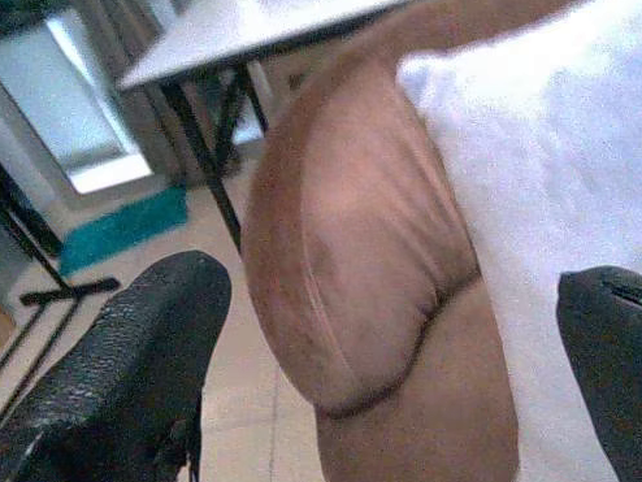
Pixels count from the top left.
Pixel (397, 450) is less than 40 centimetres from camera, true? Yes or no?
Answer: no
how far past pixel (525, 238) is pixel (354, 385), depth-wise
Answer in centimeters. A rough figure will do. Just the number.
Answer: 29
What's the spatial distance between pixel (376, 100) and pixel (341, 173) in centimeters? A rough figure will do. Just the number.
Answer: 12
I want to know how far pixel (147, 330) is from the camera. Answer in centimeters. A rough figure will do. Just the number.
Answer: 7
